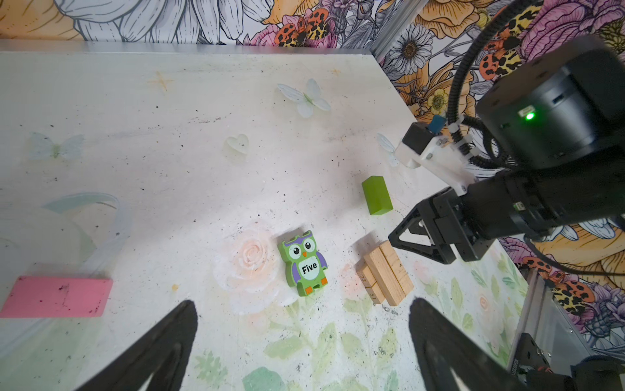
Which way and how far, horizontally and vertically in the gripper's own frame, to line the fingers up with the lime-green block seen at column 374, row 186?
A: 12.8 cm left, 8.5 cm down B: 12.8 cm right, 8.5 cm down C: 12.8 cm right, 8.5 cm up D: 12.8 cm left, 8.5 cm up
B
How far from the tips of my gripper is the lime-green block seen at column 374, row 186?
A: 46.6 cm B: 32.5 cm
B
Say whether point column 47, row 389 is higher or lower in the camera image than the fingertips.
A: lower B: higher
A
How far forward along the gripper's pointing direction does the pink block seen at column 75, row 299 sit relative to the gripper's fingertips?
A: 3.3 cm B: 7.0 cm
B
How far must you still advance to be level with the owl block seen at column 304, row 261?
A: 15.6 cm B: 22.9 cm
A
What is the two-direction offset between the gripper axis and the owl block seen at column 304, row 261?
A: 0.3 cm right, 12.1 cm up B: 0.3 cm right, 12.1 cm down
B
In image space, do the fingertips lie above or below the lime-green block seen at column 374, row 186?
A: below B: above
A
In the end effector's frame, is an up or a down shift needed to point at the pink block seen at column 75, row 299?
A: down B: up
A
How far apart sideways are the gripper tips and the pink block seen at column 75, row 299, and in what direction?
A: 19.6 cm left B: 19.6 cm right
A
